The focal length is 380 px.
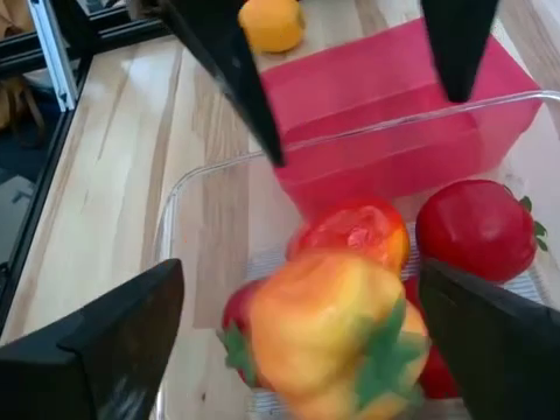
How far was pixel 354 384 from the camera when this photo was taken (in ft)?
0.494

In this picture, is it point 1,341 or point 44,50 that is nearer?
point 1,341

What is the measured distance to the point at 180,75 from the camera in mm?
465

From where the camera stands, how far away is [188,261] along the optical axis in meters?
0.323

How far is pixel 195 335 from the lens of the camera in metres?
0.288

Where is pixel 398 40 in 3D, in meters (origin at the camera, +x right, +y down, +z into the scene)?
(0.100, -0.144, 0.324)

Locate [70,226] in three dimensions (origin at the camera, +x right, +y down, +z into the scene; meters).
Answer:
(-0.214, 0.017, 0.375)

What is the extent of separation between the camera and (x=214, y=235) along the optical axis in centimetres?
33.1

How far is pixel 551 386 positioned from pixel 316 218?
0.186 meters

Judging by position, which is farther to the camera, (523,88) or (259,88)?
(523,88)

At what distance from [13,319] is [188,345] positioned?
0.589 feet

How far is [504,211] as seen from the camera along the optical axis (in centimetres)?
21.8

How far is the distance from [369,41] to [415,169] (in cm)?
12.4

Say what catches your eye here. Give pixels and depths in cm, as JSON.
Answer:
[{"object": "red-orange toy fruit", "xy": [326, 321], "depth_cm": 15.0}]

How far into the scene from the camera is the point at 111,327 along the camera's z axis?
66 mm

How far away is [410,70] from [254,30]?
0.552 feet

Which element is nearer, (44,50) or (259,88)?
(259,88)

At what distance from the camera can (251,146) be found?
37.6 cm
